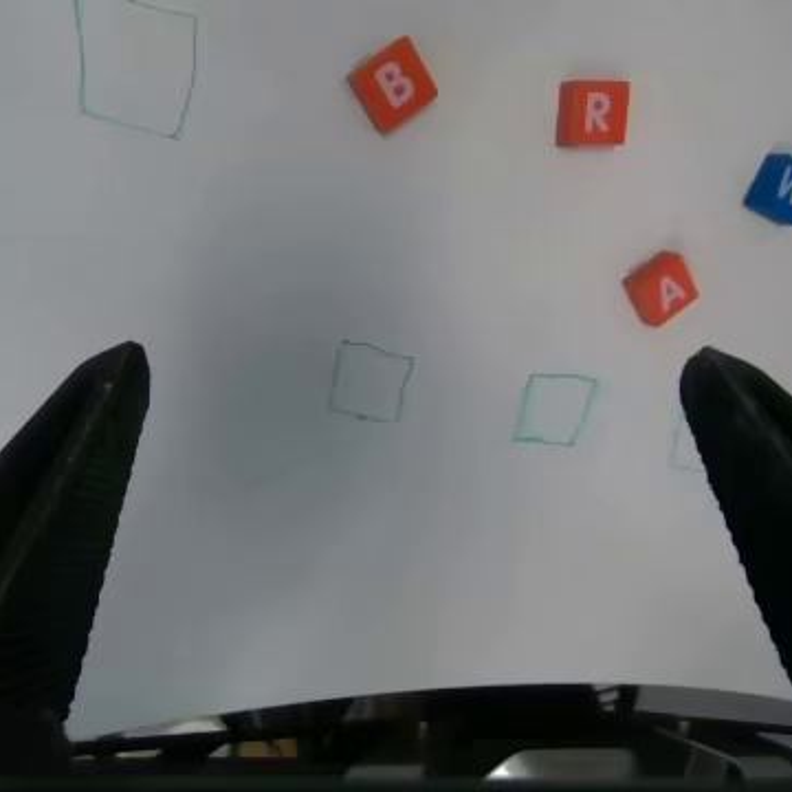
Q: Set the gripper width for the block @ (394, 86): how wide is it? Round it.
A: Close to 3 centimetres.
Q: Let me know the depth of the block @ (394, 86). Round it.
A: Roughly 31 centimetres.
